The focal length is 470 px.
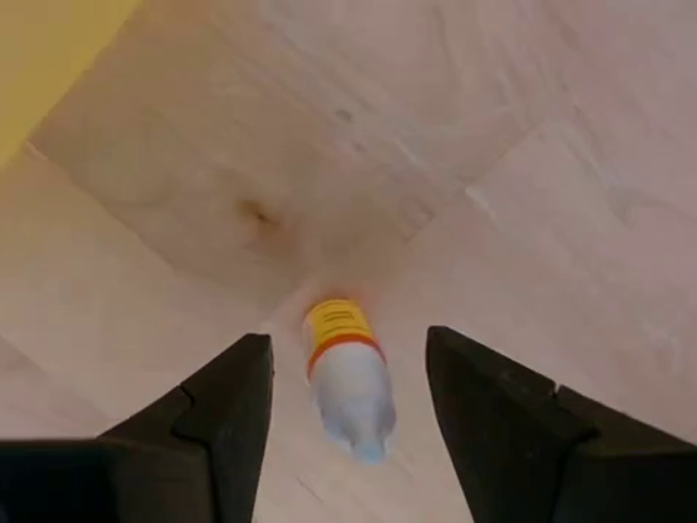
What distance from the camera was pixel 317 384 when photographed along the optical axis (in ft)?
0.339

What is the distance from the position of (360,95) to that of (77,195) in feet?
0.239

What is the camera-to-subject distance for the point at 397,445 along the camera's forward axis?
0.144 metres

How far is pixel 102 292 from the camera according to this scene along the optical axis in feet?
0.381

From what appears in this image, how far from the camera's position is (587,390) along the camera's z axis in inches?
5.85

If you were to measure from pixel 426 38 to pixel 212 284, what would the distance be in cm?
8.0

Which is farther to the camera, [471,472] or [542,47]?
[542,47]

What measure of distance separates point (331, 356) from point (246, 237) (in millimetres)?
38

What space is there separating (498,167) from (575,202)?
0.96 inches

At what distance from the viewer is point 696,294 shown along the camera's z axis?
144 mm

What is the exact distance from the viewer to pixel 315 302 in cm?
12.7

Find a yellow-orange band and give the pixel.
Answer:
(339, 321)

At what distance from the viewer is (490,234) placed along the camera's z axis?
128 mm

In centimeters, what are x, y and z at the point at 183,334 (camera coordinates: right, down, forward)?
(-4.5, 2.0, 12.3)

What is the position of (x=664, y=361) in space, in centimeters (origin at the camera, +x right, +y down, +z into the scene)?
(9.5, 3.0, 15.0)

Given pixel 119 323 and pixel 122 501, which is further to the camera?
pixel 119 323

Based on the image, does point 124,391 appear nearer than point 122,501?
No

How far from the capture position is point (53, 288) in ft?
0.372
